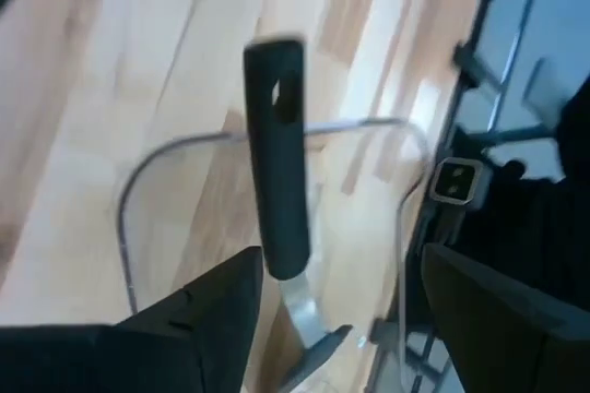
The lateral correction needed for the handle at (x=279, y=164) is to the left.
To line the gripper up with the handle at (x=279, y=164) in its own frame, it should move 2.3 centimeters left and 2.4 centimeters up.
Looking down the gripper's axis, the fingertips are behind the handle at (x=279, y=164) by 2.8 centimeters.
